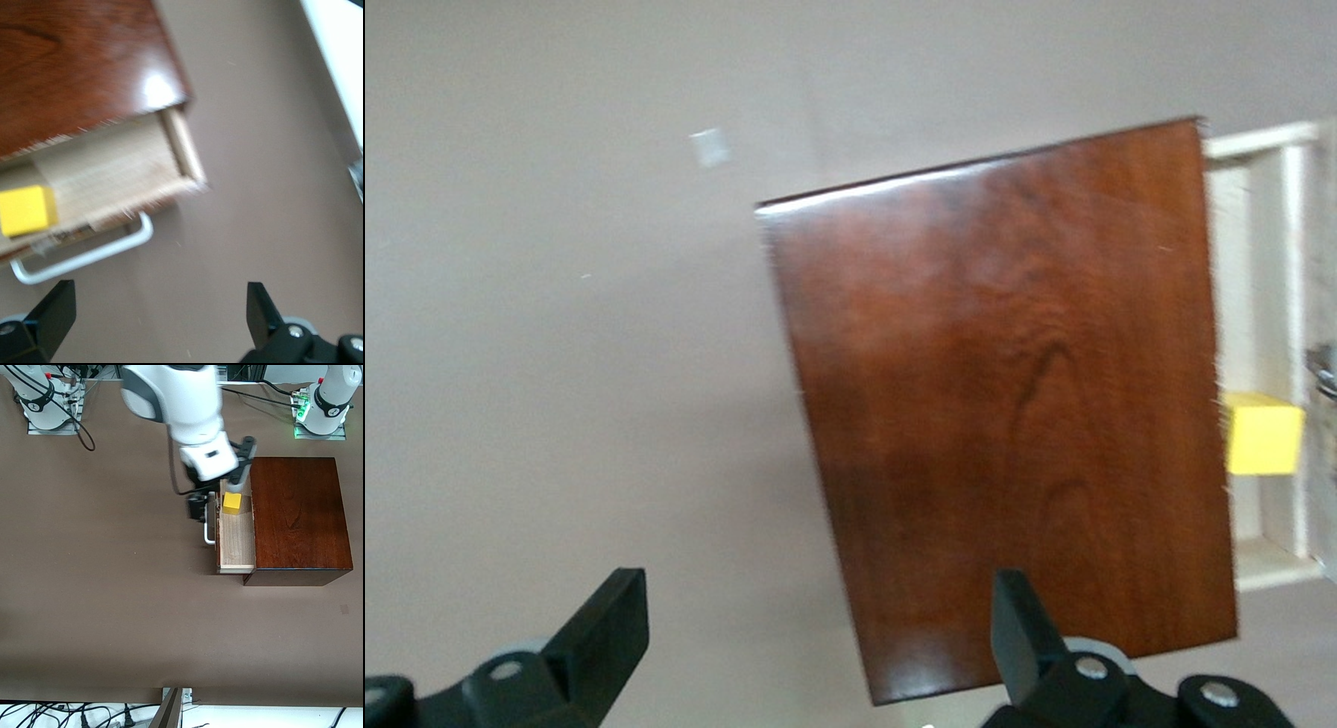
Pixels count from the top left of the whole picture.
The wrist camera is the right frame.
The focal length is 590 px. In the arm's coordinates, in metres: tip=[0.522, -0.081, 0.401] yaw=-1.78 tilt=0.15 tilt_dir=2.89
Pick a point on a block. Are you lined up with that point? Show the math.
Block: at (1262, 434)
Going straight down, the gripper lands at: (840, 397)
Offset right in the image ≈ 0.295 m
Offset up in the image ≈ -0.046 m
Image right, in the arm's axes = (cos(yaw), sin(yaw)) = (cos(-1.78), sin(-1.78)) = (-0.208, -0.978)
Image up, in the arm's axes = (-sin(yaw), cos(yaw)) = (0.978, -0.208)
Move = offset right × image right + offset up × image up = 0.295 × (-0.208, -0.978) + (-0.046) × (0.978, -0.208) = (-0.106, -0.279) m
New position = tip + move = (0.522, -0.081) + (-0.106, -0.279) = (0.416, -0.360) m
Length of the move = √((-0.106)² + (-0.279)²) = 0.298 m
Lined up (within 0.02 m)? 0.298 ≥ 0.02, so no
